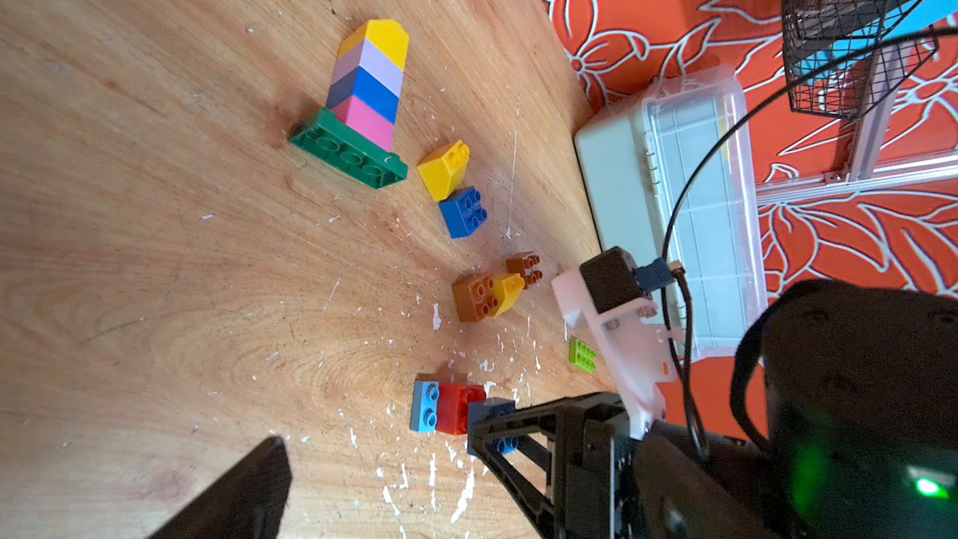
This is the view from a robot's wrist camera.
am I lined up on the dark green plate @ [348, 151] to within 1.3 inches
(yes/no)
No
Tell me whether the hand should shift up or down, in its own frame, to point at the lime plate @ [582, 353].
Down
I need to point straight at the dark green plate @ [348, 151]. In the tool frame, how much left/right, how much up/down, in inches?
Left 2.6 inches, up 1.7 inches
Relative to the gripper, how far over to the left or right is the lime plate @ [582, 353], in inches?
Right 6.6 inches
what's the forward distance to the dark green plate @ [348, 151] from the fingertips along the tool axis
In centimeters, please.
Roughly 14.9 centimeters
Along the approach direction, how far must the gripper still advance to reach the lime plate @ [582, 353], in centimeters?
Roughly 30.9 centimeters
